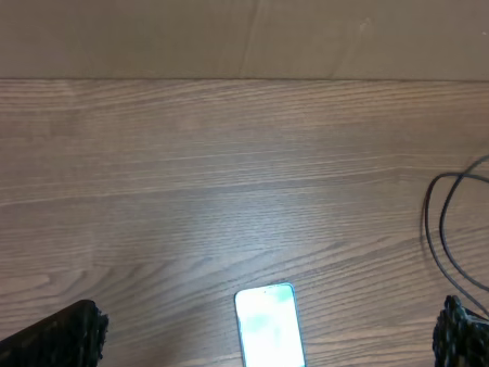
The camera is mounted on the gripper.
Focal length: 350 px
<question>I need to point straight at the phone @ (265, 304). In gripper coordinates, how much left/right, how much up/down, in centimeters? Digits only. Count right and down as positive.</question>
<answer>[-1.2, 24.5]</answer>
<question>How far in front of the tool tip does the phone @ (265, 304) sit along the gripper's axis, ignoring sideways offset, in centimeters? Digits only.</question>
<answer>26.7</answer>
